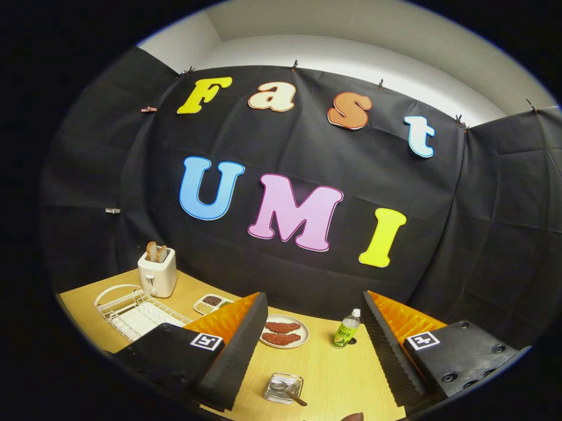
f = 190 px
- Which object has the greater depth, the surface at [392, 201] or the surface at [302, 338]?
= surface at [392, 201]
- Next: the surface at [466, 244] or the surface at [376, 80], which is closer to the camera?
= surface at [466, 244]
- Checking: how far is the surface at [164, 294] from my camera right now? In m, please.
= 0.575
- depth of the surface at [240, 135]
In m, please.
= 0.809
- Camera-to-surface at [343, 159] range? In m, please.
= 0.766
- How far off is the surface at [240, 135] from the surface at [302, 338]? In m, please.
= 0.969
